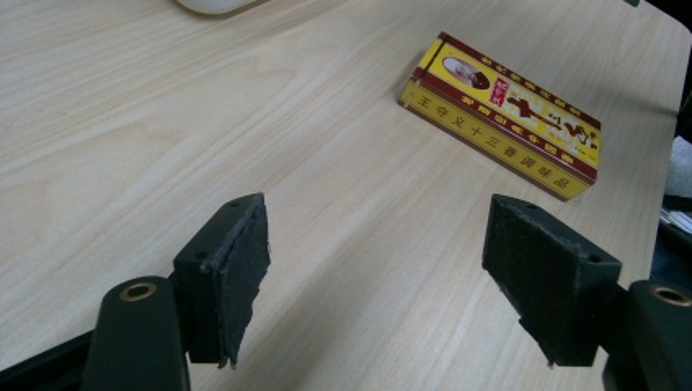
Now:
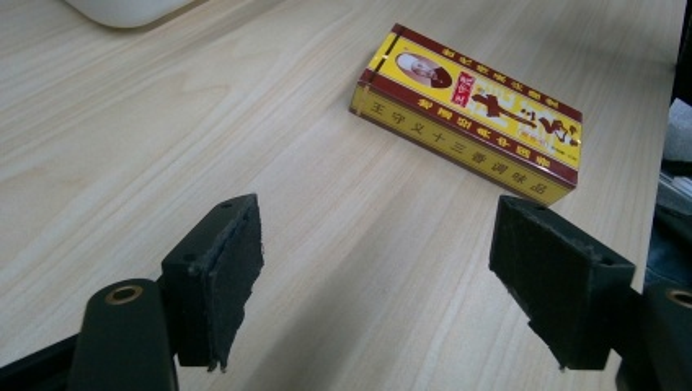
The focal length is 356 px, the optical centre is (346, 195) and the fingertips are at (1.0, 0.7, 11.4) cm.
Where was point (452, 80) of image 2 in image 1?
[490, 84]
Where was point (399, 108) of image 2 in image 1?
[444, 102]
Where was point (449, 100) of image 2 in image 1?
[488, 99]
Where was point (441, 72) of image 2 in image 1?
[480, 76]
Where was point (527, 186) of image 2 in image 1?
[551, 180]
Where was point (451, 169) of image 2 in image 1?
[484, 162]
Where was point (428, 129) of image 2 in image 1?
[468, 123]
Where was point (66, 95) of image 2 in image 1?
[159, 65]
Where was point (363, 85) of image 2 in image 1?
[414, 80]
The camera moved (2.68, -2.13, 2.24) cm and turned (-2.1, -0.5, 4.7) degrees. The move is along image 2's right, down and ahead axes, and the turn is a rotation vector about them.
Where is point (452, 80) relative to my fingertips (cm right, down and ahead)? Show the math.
Same point in image 1: (490, 84)
Lens distortion: small
Corrected for the turn = (490, 84) rotated by (2.1, 0.5, -4.7) degrees = (485, 57)
Shift in x = 485 - 452 = 33 px
Pixels from centre = 485 - 346 = 139 px
Depth = (focal length * move right - pixels from centre * move ahead) / shift = (356 * 2.68 - 139 * 2.24) / 33 = (954.08 - 311.36) / 33 = 642.72 / 33 = 19.5 cm
Right of the camera = (x - centre x) * depth / focal length = (452 - 346) * 19.5 / 356 = 5.8 cm
Down from the camera = (y - centre y) * depth / focal length = (80 - 195) * 19.5 / 356 = -6.3 cm
Offset = (right, down, depth) - fingertips = (5.8, -6.3, 19.5) - (1.0, 0.7, 11.4) = (4.8, -7.0, 8.1) cm
If I closed now, would that point be between the fingertips? no
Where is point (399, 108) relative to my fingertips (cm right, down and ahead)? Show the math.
Same point in image 1: (444, 102)
Lens distortion: small
Corrected for the turn = (444, 102) rotated by (2.1, 0.5, -4.7) degrees = (440, 80)
Shift in x = 440 - 399 = 41 px
Pixels from centre = 440 - 346 = 94 px
Depth = (focal length * move right - pixels from centre * move ahead) / shift = (356 * 2.68 - 94 * 2.24) / 41 = (954.08 - 210.56) / 41 = 743.52 / 41 = 18.1 cm
Right of the camera = (x - centre x) * depth / focal length = (399 - 346) * 18.1 / 356 = 2.7 cm
Down from the camera = (y - centre y) * depth / focal length = (108 - 195) * 18.1 / 356 = -4.4 cm
Offset = (right, down, depth) - fingertips = (2.7, -4.4, 18.1) - (1.0, 0.7, 11.4) = (1.7, -5.1, 6.7) cm
If I closed now, would that point be between the fingertips? no
